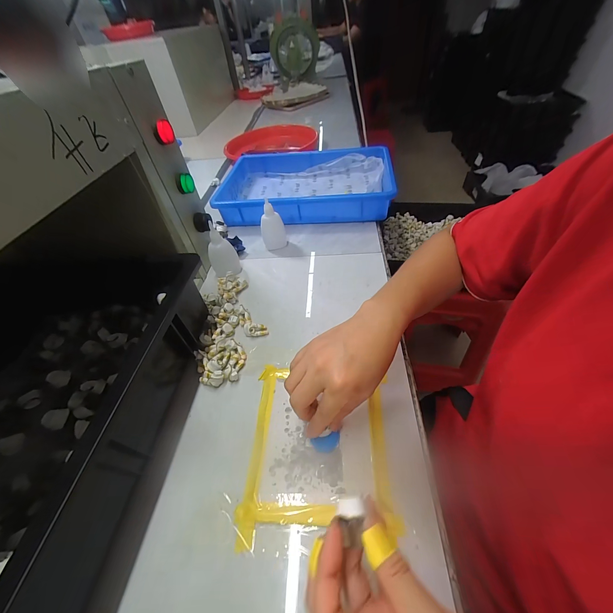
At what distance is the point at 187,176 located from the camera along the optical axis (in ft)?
1.290

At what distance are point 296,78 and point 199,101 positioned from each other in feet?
1.886

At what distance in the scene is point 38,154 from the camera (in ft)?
0.769

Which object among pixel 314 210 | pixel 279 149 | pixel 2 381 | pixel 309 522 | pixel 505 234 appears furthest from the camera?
pixel 279 149

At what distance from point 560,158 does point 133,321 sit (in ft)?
9.484

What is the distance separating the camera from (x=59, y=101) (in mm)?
225

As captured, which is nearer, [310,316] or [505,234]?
[505,234]

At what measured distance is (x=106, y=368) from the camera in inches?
12.66

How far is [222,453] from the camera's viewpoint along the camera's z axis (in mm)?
283

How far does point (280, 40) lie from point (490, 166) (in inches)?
66.50

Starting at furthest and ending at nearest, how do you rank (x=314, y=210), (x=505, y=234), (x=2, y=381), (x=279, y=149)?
(x=279, y=149) → (x=314, y=210) → (x=2, y=381) → (x=505, y=234)

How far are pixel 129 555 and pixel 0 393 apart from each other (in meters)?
0.251

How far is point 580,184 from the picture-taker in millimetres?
197

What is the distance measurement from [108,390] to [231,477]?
17.0 centimetres

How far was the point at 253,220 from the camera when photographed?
1.838 feet

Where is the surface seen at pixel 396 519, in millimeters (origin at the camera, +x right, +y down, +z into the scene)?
(77, 182, 229)

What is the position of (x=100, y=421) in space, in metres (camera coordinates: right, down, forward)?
(-0.218, 0.122, 0.283)

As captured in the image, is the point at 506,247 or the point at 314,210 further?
the point at 314,210

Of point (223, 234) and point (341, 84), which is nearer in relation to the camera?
point (223, 234)

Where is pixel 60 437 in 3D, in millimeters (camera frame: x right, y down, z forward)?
(-250, 134, 272)

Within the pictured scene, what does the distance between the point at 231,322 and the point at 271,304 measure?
0.068 meters

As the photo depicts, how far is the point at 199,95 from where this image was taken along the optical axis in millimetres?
1170

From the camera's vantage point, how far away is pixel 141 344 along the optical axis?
0.335 m
